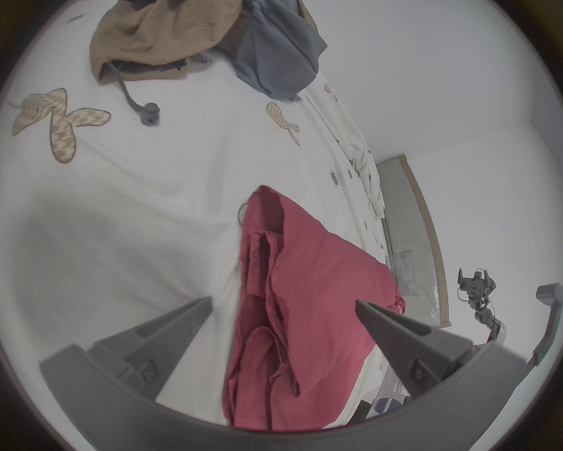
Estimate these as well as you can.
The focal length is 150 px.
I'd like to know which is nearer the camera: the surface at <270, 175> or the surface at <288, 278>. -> surface at <288, 278>
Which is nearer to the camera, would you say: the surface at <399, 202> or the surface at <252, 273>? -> surface at <252, 273>
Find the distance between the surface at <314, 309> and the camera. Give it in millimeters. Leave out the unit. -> 105
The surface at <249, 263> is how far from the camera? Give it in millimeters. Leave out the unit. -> 97
